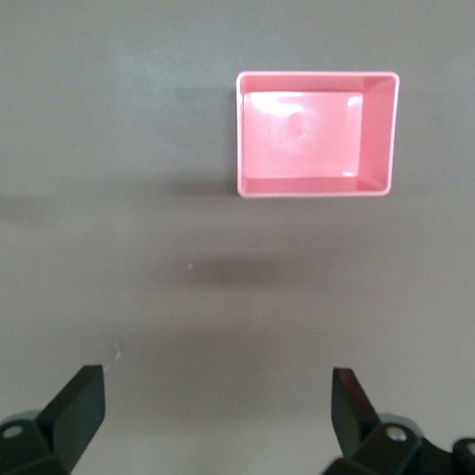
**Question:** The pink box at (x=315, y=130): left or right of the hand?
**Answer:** right

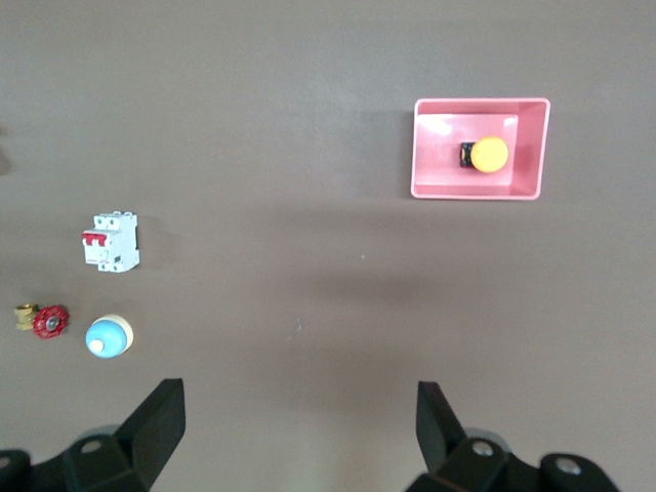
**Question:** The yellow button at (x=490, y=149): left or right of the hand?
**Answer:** right

